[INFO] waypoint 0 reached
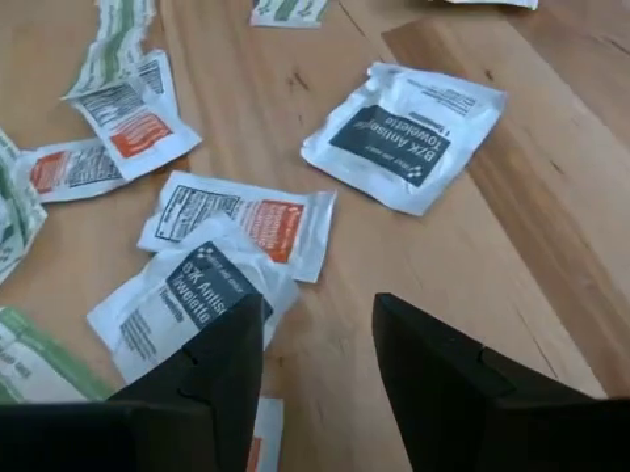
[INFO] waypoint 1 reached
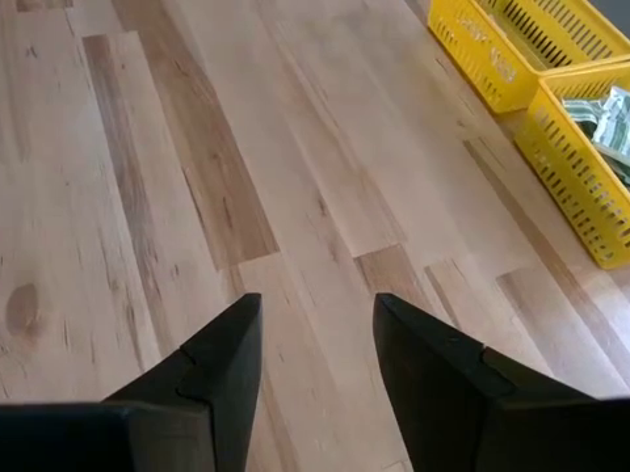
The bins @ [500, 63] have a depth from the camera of 350 mm.
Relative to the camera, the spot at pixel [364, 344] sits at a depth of 259 mm.
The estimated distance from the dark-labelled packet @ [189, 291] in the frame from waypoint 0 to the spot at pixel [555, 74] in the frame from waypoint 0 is 142 mm.
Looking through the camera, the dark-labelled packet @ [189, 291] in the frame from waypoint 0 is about 130 mm away.
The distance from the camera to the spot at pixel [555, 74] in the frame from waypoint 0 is 150 mm.
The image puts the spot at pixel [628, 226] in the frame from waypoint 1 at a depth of 289 mm.
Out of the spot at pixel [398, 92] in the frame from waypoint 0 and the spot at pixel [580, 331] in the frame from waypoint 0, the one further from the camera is the spot at pixel [398, 92] in the frame from waypoint 0.
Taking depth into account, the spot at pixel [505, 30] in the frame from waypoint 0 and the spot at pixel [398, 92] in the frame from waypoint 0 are 50 mm apart.
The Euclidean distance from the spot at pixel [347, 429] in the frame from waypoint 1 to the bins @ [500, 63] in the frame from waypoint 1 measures 301 mm.
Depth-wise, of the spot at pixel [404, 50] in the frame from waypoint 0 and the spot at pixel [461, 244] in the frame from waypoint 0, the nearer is the spot at pixel [461, 244] in the frame from waypoint 0.
